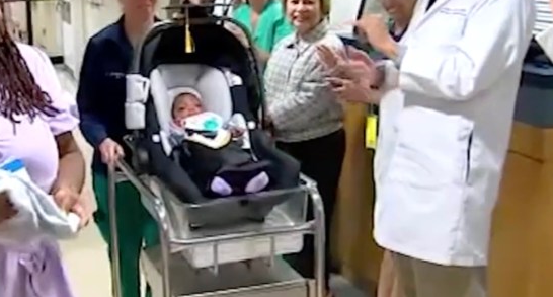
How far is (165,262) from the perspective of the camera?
232cm

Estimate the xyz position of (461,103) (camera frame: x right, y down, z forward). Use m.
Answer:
(0.46, -0.11, 2.32)

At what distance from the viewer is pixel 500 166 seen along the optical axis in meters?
2.40

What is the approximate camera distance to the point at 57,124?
1807 mm

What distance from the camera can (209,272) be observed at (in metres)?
2.52

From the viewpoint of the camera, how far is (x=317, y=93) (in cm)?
333

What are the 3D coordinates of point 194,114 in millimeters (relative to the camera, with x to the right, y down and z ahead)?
(-254, -107, 2801)

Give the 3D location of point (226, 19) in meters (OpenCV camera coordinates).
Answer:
(-0.16, -0.41, 2.88)

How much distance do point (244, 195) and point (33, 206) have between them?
889 millimetres

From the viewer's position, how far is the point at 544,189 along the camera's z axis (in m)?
2.79

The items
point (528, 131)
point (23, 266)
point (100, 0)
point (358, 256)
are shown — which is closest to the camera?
point (23, 266)

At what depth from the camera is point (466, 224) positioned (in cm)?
236

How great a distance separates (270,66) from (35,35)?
410 inches

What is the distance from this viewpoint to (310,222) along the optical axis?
244 cm

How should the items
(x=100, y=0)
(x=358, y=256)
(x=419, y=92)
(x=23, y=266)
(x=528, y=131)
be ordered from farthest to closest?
(x=100, y=0)
(x=358, y=256)
(x=528, y=131)
(x=419, y=92)
(x=23, y=266)

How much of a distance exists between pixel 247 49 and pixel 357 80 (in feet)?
1.66

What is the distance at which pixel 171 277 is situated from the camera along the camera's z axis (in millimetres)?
2486

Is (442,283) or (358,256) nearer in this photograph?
(442,283)

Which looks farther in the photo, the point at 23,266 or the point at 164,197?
the point at 164,197

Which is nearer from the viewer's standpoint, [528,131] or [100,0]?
[528,131]

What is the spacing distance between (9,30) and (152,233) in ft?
4.21

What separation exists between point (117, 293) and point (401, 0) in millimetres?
1346

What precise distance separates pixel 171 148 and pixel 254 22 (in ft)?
5.40
